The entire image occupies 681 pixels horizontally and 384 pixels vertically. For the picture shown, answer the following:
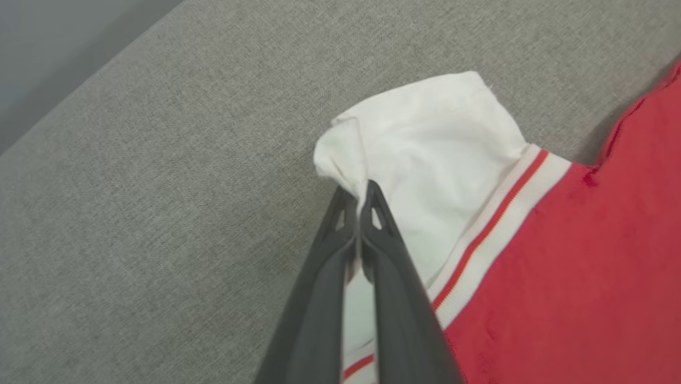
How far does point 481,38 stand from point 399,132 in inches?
2.79

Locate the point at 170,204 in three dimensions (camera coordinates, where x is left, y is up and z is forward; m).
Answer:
(0.082, -0.006, 0.151)

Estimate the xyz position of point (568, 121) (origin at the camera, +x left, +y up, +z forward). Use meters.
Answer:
(-0.116, 0.035, 0.149)

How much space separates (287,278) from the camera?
0.476ft

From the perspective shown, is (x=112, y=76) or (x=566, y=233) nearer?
(x=566, y=233)

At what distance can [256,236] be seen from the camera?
147 mm

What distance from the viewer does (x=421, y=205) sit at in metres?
0.148

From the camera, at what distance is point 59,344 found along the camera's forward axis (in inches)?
5.78

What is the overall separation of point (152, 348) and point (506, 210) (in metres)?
0.176

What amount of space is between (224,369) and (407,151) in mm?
130

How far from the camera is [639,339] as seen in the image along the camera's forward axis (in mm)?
144

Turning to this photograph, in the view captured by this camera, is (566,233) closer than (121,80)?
Yes

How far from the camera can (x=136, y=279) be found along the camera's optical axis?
14.8 cm

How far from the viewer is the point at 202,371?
0.471ft

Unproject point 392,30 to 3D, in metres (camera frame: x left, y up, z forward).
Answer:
(-0.028, 0.086, 0.157)

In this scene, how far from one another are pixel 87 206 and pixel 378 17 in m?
0.179

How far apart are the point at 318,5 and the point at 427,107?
0.276 ft

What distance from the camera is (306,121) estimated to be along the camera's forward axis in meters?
0.152

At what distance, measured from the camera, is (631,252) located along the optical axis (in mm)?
145

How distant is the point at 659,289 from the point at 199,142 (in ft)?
0.786
